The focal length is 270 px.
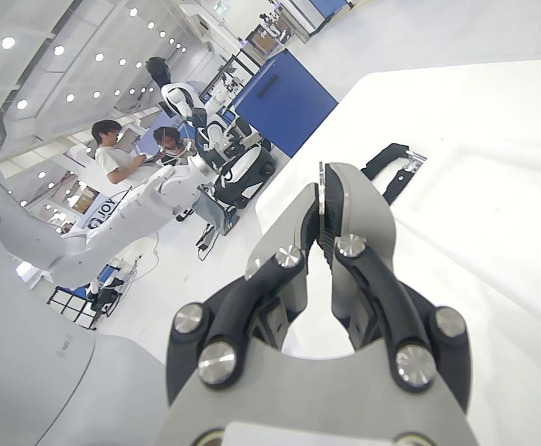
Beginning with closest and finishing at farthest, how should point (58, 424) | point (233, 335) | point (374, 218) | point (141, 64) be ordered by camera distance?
point (233, 335)
point (374, 218)
point (58, 424)
point (141, 64)

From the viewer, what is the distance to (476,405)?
22.4 cm

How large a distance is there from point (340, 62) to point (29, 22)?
165.11 inches

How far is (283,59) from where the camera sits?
1.20 meters

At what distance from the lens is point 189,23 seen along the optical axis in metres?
5.56

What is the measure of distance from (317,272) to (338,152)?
0.34 meters

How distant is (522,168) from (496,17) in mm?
1930

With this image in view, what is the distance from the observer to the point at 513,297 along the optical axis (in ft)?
0.76

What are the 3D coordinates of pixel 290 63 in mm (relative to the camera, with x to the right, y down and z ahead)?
(95, -786, 1218)

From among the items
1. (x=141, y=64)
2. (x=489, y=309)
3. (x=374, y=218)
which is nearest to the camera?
(x=374, y=218)

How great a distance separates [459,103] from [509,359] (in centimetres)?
40.8

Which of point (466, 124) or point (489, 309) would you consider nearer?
point (489, 309)

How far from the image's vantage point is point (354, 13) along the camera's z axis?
379.9 centimetres

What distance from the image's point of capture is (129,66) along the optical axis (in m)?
5.63

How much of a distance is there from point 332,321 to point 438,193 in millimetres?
240

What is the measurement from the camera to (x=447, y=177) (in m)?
0.36

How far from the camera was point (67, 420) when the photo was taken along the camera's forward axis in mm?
368

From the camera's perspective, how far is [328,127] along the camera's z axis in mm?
807

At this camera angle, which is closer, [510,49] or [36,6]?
[510,49]

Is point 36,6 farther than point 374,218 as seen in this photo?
Yes

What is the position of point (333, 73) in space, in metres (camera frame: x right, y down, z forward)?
(0.785, -1.861, 3.027)

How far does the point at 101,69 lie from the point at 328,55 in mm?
4858

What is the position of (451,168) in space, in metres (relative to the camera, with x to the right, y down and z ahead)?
(0.271, -0.080, 0.361)
